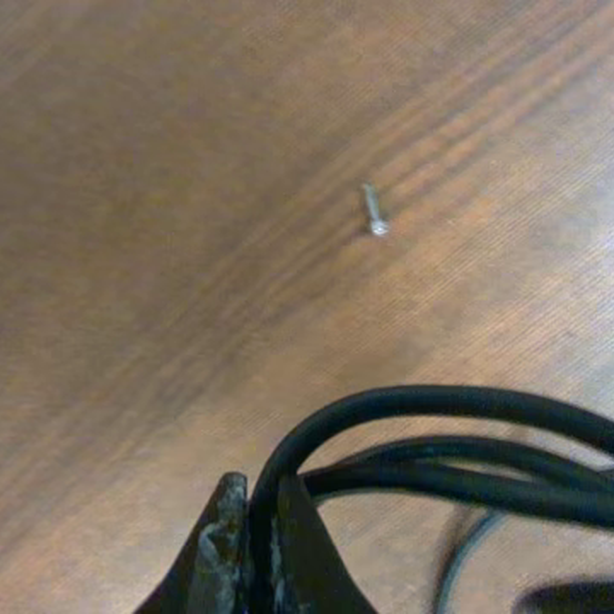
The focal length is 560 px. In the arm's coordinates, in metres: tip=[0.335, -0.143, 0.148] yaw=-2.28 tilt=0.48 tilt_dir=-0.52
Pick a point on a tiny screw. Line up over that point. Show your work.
Tiny screw: pixel (377, 224)
Going straight down, the gripper lands at: (301, 388)
Gap right in the image: about 0.033 m
Gap up in the image: about 0.074 m
Image right, in the arm's axes = (cos(yaw), sin(yaw)) = (cos(-2.28), sin(-2.28)) = (-0.651, -0.759)
Image up, in the arm's axes = (-sin(yaw), cos(yaw)) = (0.759, -0.651)
Move = gap right * image right + gap up * image up = 0.033 * (-0.651, -0.759) + 0.074 * (0.759, -0.651) = (0.035, -0.073) m
Target = tip + move = (0.335, -0.143) + (0.035, -0.073) = (0.370, -0.216) m
Length of the move = sqrt(0.035^2 + (-0.073)^2) = 0.081 m
Lined up before the move (within 0.02 m)? 0.081 >= 0.02, so no
